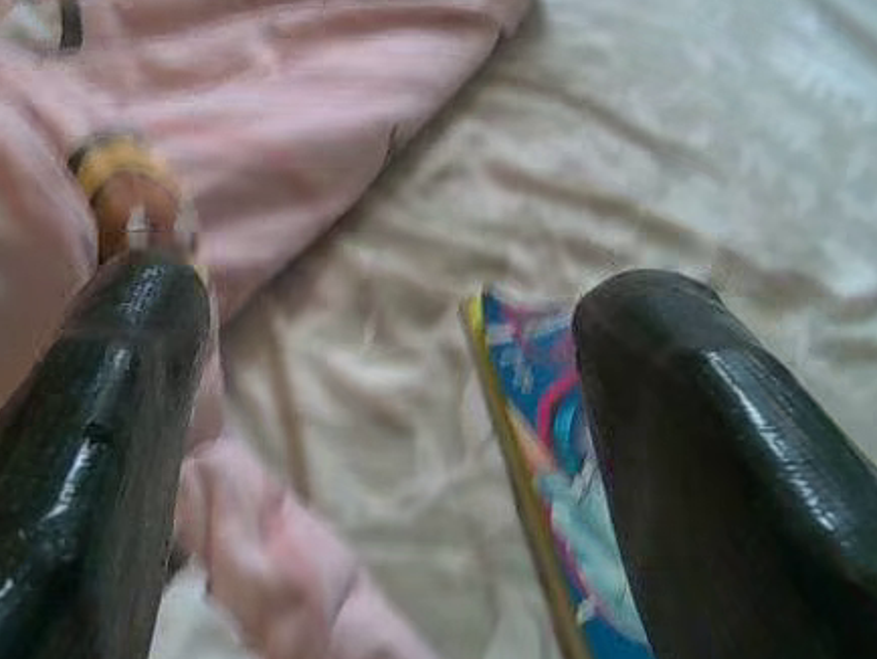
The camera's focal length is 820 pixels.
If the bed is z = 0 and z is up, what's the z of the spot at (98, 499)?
Its height is 21.9cm.
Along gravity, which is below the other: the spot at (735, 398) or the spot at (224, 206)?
It's the spot at (224, 206).
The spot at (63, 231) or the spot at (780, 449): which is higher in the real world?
The spot at (780, 449) is higher.
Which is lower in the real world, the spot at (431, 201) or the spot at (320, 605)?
It's the spot at (431, 201).
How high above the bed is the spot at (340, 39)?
Its height is 3.7cm.
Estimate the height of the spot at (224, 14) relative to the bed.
It's 3.6cm up.
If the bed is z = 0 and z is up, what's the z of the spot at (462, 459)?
It's 0.0cm up.
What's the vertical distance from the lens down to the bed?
It's 27.7cm up.
